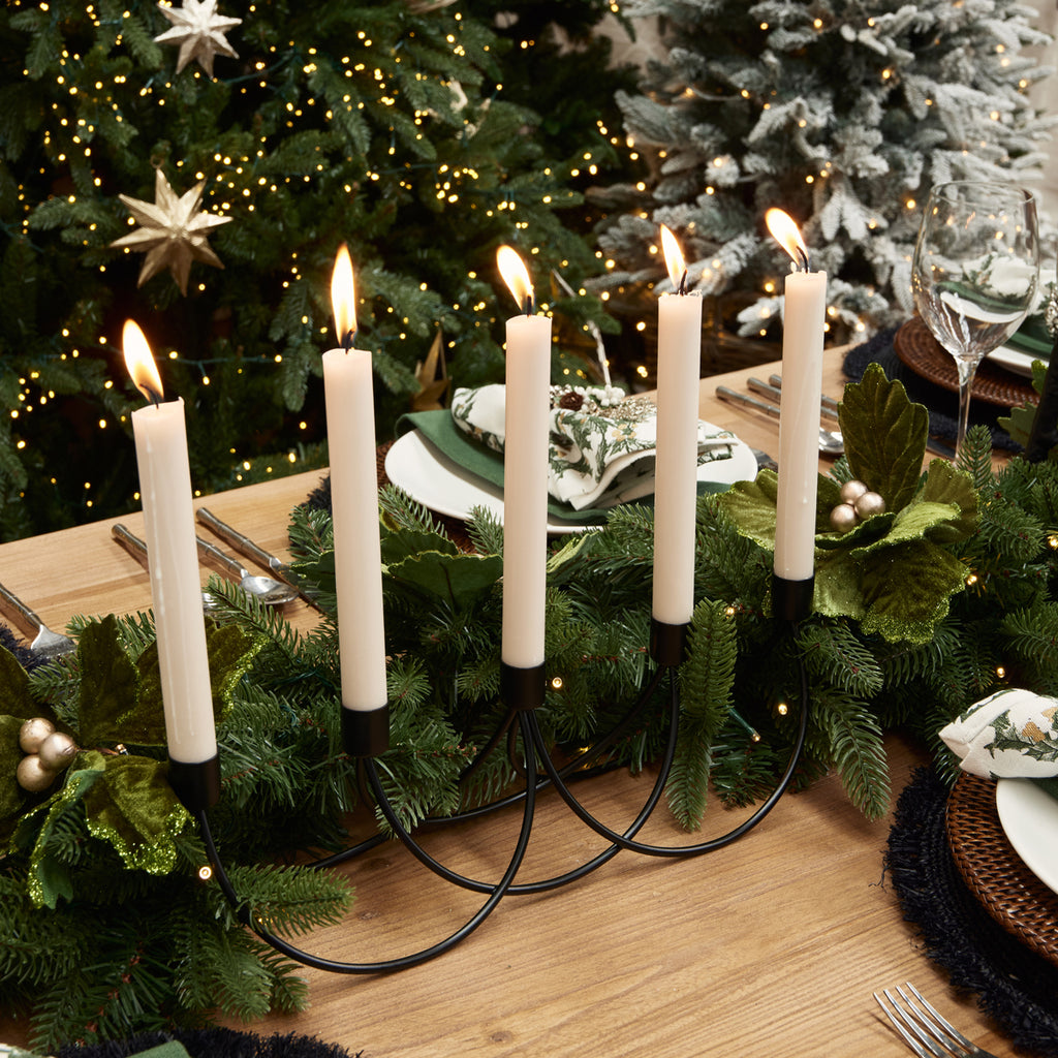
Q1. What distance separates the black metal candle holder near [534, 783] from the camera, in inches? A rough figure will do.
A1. 38in

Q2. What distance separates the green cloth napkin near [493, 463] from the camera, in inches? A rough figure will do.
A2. 56in

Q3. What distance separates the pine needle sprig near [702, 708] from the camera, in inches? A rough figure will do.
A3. 43in

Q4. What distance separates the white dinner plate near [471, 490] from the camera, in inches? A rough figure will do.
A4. 55in

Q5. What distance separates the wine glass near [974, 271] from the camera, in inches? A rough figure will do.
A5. 53in

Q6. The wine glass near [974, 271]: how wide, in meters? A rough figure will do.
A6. 0.09m

